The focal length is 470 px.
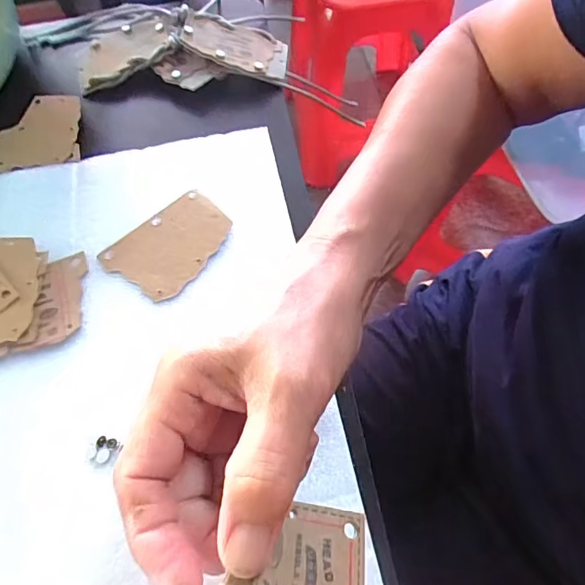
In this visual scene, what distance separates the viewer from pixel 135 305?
0.281 m

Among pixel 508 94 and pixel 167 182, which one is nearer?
pixel 508 94

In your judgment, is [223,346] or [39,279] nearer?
[223,346]

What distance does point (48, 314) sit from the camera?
0.280 meters

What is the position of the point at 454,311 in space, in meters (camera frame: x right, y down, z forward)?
(0.148, 0.017, 0.425)

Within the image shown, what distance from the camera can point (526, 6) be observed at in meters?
0.253

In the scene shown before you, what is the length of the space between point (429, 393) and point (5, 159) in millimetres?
384

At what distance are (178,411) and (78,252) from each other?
0.173 m

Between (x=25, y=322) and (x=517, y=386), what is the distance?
316 mm

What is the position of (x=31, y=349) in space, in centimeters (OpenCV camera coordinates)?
(-15.1, 3.2, 27.2)

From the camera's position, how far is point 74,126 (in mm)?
355

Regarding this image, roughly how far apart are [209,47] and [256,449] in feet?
1.048

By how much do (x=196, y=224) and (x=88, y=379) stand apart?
0.112 metres

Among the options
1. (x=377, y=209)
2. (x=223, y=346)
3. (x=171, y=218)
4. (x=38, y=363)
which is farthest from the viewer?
(x=171, y=218)

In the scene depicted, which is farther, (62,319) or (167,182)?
(167,182)

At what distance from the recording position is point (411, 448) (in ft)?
1.326

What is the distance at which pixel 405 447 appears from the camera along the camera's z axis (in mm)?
406

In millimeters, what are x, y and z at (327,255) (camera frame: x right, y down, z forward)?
(15, -16, 200)

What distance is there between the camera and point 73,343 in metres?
0.273

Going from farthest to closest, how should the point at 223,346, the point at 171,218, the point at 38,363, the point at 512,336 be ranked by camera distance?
the point at 512,336, the point at 171,218, the point at 38,363, the point at 223,346

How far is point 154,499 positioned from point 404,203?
180 mm

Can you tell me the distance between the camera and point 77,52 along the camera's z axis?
1.308 feet

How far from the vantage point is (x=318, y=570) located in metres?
0.170
